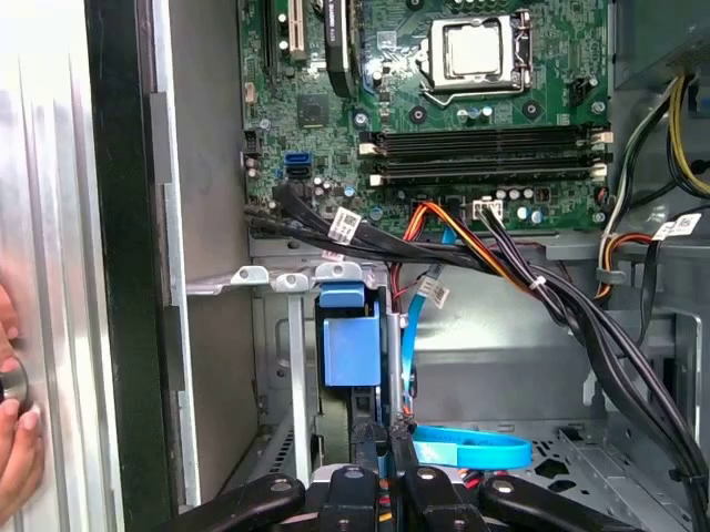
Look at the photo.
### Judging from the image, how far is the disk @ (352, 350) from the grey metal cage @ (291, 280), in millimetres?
About 35 millimetres.

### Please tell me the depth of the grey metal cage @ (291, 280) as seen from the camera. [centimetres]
The grey metal cage @ (291, 280) sits about 16.9 centimetres away.

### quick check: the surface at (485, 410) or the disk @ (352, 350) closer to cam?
The disk @ (352, 350) is closest.

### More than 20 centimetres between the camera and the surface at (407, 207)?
yep

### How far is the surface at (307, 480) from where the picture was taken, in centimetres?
I'd say 17.5 centimetres.

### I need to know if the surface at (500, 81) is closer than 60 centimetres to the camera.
yep

